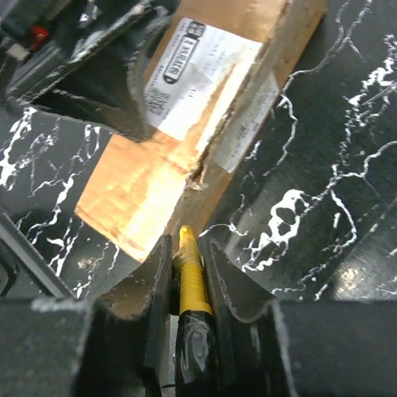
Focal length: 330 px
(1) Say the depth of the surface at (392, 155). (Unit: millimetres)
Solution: 229
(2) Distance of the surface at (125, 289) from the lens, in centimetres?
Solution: 8.6
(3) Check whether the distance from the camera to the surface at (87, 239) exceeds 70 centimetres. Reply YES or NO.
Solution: NO
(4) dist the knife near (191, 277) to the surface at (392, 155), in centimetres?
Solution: 19.2
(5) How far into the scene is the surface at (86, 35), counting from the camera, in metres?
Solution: 0.141
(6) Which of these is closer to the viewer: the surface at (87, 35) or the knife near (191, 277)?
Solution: knife near (191, 277)
